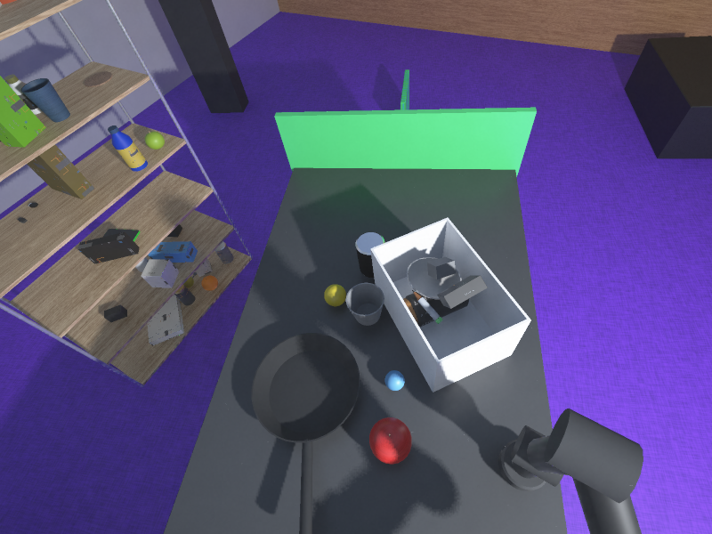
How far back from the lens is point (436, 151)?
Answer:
About 1.179 m from the camera.
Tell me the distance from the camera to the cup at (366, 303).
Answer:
0.962 m.
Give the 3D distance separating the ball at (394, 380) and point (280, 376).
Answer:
Roughly 0.268 m.
